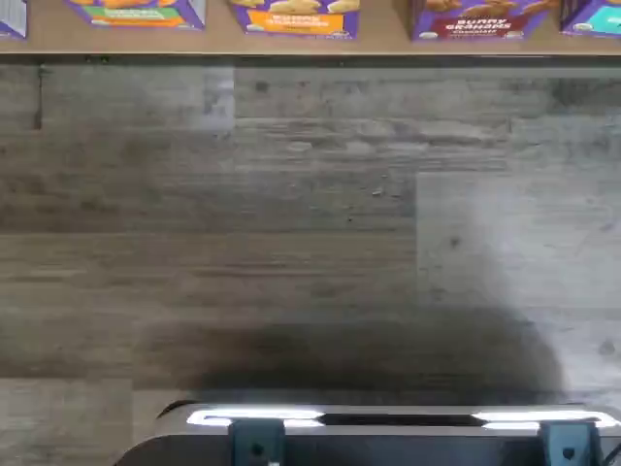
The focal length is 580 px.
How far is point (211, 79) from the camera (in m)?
0.798
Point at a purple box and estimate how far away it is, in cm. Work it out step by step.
Location: (475, 20)
Endpoints: (414, 20), (544, 20)
Apparent span = 544 - 414 = 130 px
Actual span ≈ 14.2 cm
Distance = focal length × actual span / apparent span = 580 × 14.2 / 130 = 63.4 cm
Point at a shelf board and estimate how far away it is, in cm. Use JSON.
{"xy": [389, 44], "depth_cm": 72.4}
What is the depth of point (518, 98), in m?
0.788
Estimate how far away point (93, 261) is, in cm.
80.5
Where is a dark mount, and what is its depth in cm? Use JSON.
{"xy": [257, 443], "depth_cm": 48.8}
